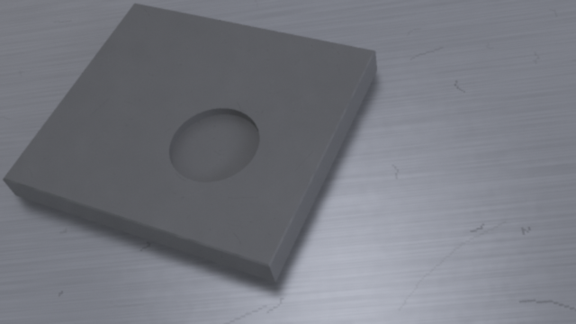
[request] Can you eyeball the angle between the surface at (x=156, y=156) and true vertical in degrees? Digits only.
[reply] 90
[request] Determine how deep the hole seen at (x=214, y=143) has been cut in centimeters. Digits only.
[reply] 0.3
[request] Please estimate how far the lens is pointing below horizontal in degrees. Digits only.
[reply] 53
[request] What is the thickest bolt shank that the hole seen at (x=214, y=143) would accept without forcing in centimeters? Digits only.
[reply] 3.0
